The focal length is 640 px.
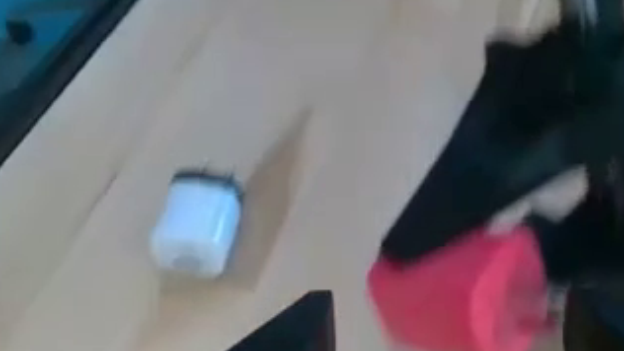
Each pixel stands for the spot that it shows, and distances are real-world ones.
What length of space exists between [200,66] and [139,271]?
0.134 metres

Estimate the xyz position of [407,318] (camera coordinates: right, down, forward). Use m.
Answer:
(0.027, 0.040, 0.175)

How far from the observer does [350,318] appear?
26.8 centimetres

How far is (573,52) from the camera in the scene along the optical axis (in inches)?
6.96

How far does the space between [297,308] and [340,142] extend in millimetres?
241

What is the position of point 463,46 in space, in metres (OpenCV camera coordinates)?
(0.094, -0.080, 0.391)

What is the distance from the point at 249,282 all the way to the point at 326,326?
191mm

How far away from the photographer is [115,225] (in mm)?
298

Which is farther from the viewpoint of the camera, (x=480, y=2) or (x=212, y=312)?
(x=480, y=2)

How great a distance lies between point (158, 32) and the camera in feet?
1.269

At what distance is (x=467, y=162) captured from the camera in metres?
0.189

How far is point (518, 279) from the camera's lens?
170mm

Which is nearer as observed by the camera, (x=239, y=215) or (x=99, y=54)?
(x=239, y=215)

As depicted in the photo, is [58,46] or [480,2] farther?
[480,2]

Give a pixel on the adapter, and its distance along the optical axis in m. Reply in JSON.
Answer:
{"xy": [461, 302], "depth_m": 0.158}

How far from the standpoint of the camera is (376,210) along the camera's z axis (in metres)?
0.307

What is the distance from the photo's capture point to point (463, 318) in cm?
15.9
